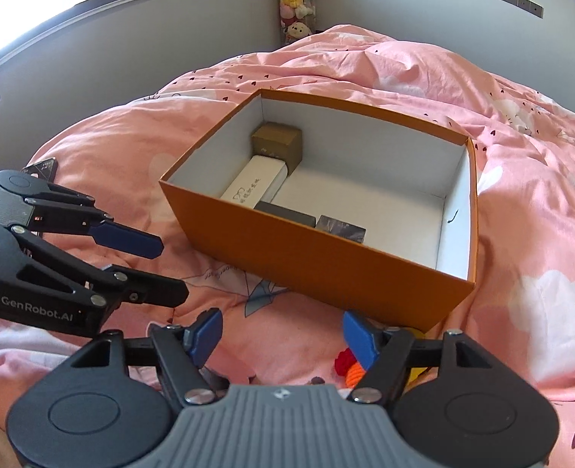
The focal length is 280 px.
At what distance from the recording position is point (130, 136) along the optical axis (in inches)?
12.95

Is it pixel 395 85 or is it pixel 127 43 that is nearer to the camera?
pixel 395 85

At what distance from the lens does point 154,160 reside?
35.0 centimetres

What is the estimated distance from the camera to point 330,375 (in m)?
0.238

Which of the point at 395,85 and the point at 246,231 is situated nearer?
the point at 246,231

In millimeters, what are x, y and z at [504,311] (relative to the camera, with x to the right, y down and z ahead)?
(206, 70, 204)

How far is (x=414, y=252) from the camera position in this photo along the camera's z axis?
0.328 meters

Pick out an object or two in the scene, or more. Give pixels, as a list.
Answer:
- dark patterned card (42, 169)

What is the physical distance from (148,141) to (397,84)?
58.5 centimetres

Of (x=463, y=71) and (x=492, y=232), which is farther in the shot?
(x=463, y=71)

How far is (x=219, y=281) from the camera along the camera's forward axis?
32.0 centimetres

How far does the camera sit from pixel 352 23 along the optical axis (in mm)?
1642

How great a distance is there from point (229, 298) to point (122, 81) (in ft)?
4.583

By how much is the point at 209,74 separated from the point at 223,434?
72.9 centimetres

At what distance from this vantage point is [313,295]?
29.7cm

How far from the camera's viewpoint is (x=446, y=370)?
0.060 meters

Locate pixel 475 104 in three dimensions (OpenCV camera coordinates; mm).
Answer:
(439, -309, 510)

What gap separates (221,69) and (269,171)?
17.29 inches
